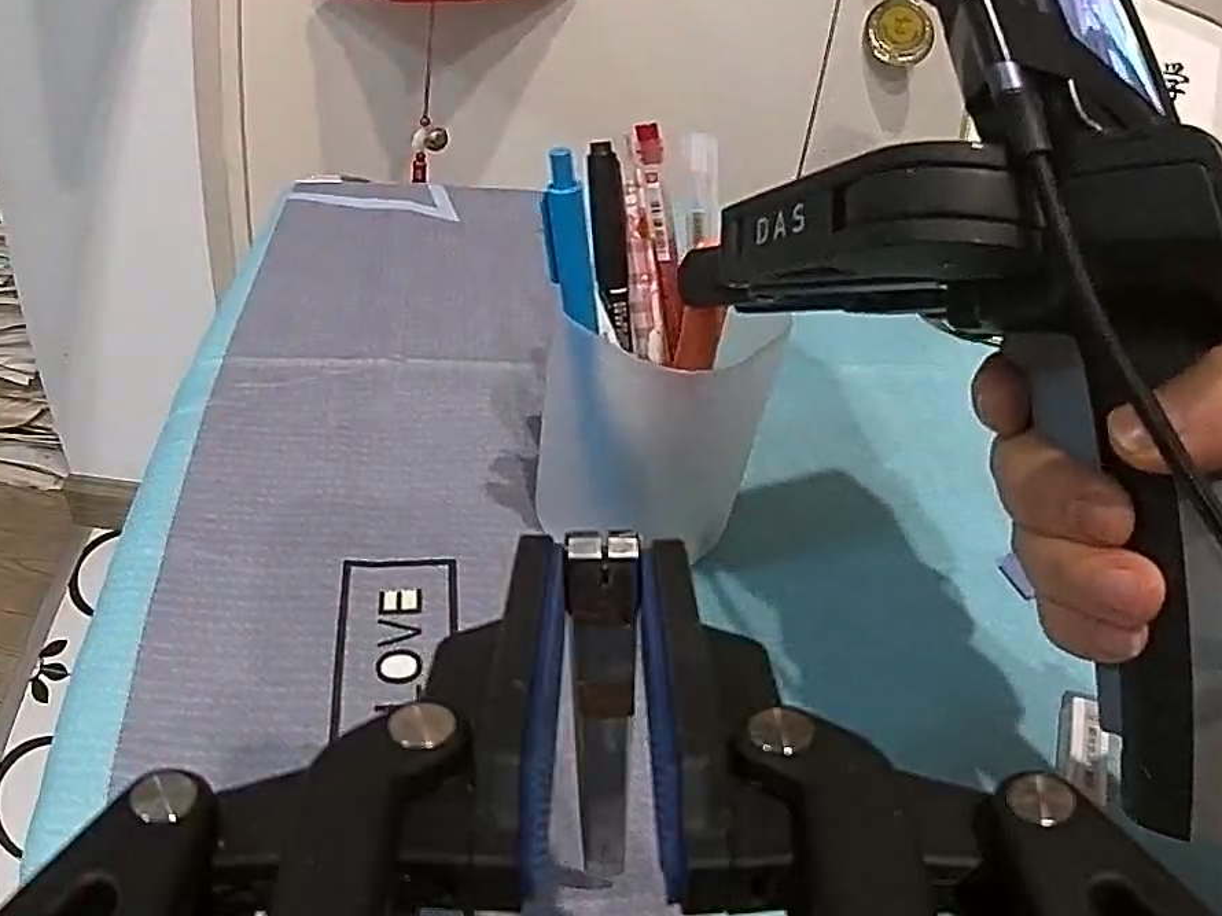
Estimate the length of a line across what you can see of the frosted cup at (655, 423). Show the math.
Real span ≈ 6.8 cm
Edge pixels: (544, 405), (754, 440)
Apparent span = √((754 − 544)² + (440 − 405)²) = 213 px
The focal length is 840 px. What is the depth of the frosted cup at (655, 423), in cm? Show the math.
Distance = focal length × real span ÷ apparent span = 840 × 6.8 ÷ 213 = 26.8 cm
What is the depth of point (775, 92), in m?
0.73
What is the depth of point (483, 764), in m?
0.08
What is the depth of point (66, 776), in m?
0.18
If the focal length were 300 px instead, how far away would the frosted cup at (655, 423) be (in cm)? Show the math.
Distance = focal length × real span ÷ apparent span = 300 × 6.8 ÷ 213 = 9.6 cm
